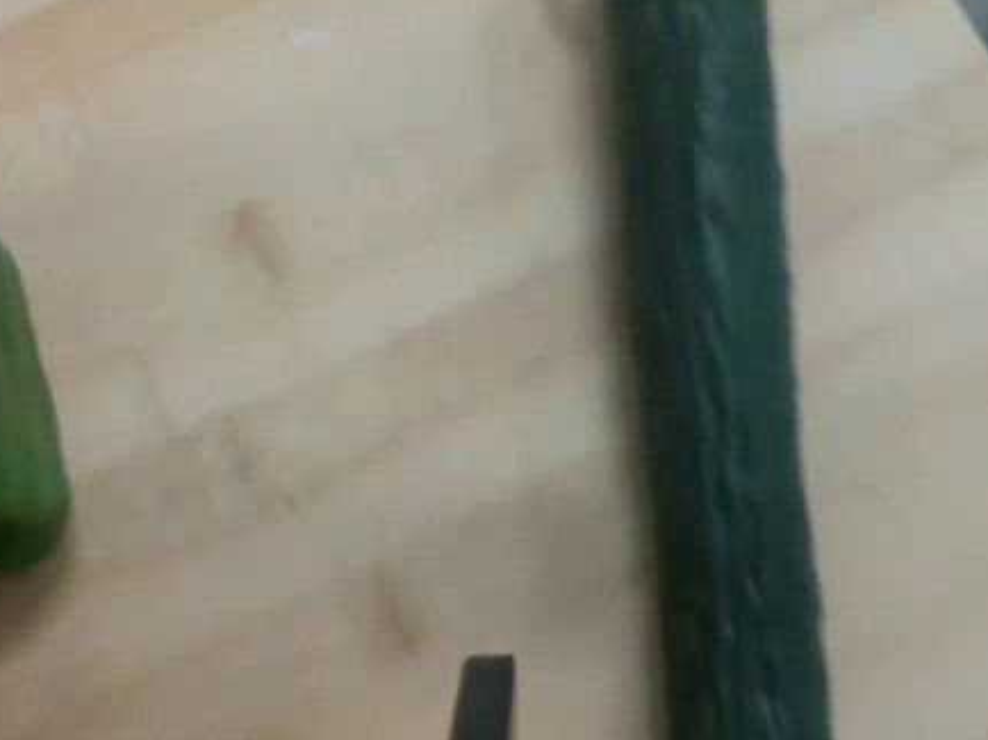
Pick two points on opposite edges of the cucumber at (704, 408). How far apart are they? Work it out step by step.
Real size ≈ 3.5 cm
Edge pixels: (644, 414), (796, 401)
Size in pixels = √((796 − 644)² + (414 − 401)²) = 153 px
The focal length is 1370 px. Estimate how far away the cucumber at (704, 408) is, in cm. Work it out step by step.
Distance from the camera = focal length × real size / size in pixels = 1370 × 3.5 / 153 = 31.3 cm
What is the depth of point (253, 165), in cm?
35.0
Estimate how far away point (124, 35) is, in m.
0.358
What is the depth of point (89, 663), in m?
0.321
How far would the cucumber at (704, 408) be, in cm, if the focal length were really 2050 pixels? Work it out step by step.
Distance from the camera = focal length × real size / size in pixels = 2050 × 3.5 / 153 = 46.9 cm
